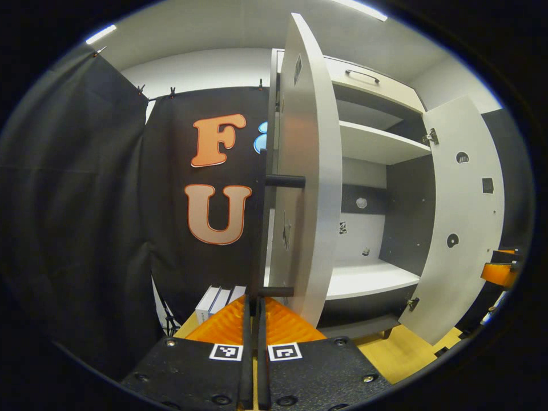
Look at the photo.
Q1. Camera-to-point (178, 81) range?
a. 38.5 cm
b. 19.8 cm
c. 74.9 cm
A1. c

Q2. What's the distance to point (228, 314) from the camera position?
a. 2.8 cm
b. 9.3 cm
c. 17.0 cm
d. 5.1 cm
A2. b

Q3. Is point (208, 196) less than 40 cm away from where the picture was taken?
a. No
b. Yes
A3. a

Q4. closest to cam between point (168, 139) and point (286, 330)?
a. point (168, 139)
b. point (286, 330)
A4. b

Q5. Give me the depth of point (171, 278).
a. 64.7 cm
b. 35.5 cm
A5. a

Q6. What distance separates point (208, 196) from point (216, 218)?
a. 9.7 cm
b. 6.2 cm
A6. a

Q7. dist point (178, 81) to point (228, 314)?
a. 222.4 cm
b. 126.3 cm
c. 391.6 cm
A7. b

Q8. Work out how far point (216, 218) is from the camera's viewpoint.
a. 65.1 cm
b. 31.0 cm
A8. a

